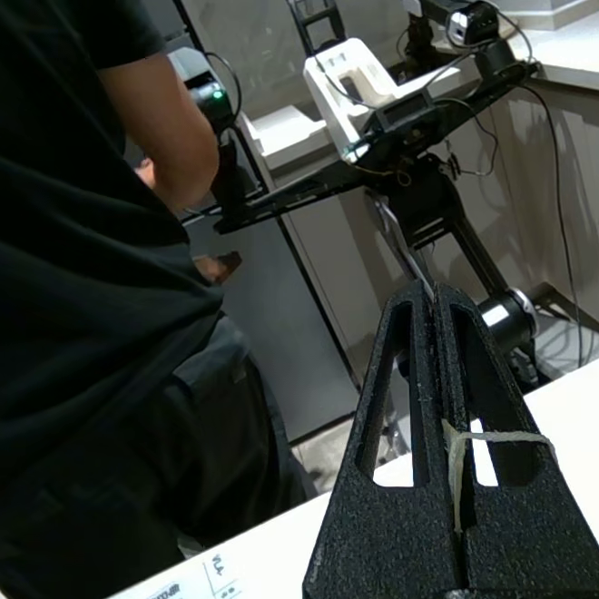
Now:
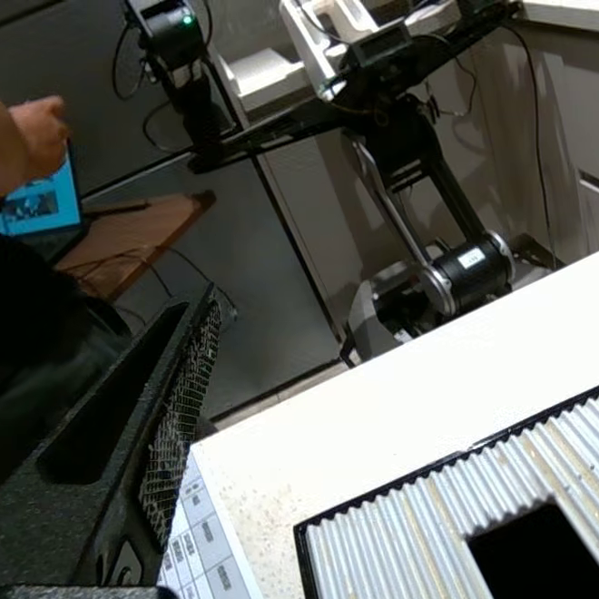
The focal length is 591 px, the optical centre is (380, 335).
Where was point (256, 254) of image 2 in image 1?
[278, 307]
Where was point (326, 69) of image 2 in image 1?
[349, 133]
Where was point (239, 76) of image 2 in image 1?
[262, 135]
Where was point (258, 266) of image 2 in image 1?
[280, 318]
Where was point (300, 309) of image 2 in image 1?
[322, 359]
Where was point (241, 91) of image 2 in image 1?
[265, 149]
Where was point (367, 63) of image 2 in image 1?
[390, 128]
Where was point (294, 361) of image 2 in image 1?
[315, 414]
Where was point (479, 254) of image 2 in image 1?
[503, 312]
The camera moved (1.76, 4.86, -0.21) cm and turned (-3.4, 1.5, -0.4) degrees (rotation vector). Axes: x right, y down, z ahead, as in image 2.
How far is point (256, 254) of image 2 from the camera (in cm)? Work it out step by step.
Same point in image 1: (278, 307)
Lens distortion: small
With the camera's turn undone = (278, 307) rotated by (3.4, -1.5, 0.4) degrees = (262, 271)
Disparity in y = 271 − 254 = 17 px
Pixels from centre = 271 − 335 = -64 px
Depth = (focal length × move down − pixels from centre × move ahead) / disparity = (591 × 4.86 − (-64) × (-0.21)) / 17 = (2872.26 − 13.44) / 17 = 2858.82 / 17 = 168.2 cm
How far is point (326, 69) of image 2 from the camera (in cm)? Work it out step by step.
Same point in image 1: (349, 133)
Lens distortion: small
With the camera's turn undone = (349, 133) rotated by (3.4, -1.5, 0.4) degrees = (334, 92)
Disparity in y = 92 − 69 = 23 px
Pixels from centre = 92 − 335 = -243 px
Depth = (focal length × move down − pixels from centre × move ahead) / disparity = (591 × 4.86 − (-243) × (-0.21)) / 23 = (2872.26 − 51.03) / 23 = 2821.23 / 23 = 122.7 cm
